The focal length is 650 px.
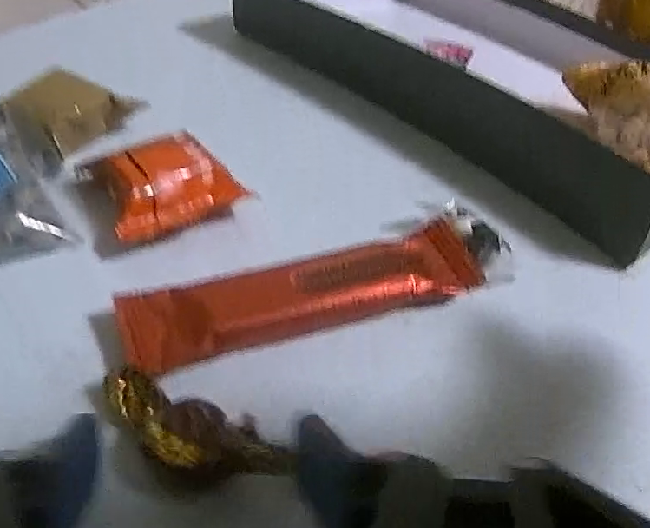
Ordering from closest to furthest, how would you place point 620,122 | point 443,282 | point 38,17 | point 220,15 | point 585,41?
point 443,282 < point 620,122 < point 585,41 < point 220,15 < point 38,17

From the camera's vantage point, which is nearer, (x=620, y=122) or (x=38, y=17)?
(x=620, y=122)

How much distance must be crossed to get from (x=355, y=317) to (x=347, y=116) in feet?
0.492

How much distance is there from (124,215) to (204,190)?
3.2 centimetres

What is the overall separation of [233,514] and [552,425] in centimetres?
10.0

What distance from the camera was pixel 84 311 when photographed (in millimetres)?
207

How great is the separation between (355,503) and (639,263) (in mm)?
213

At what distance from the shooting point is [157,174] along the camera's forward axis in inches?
9.24

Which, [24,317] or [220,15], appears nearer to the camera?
[24,317]

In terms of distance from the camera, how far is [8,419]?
0.169 meters

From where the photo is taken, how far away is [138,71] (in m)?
0.359

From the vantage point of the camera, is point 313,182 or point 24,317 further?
point 313,182

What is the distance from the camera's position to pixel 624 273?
9.82 inches

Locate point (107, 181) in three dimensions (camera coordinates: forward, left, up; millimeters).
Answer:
(242, 85, 33)

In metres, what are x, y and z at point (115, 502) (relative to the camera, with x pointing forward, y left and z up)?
(0.154, 0.053, -0.063)

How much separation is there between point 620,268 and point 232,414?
172 millimetres

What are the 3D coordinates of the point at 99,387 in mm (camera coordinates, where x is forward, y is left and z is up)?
(183, 67, -38)

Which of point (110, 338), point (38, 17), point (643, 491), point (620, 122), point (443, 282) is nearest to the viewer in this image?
point (643, 491)

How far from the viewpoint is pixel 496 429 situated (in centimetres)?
18.6

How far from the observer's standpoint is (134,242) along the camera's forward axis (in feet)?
0.775

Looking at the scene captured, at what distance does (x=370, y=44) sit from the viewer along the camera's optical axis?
323mm

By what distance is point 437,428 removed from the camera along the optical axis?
0.184 m

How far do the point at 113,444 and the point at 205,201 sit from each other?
104 millimetres
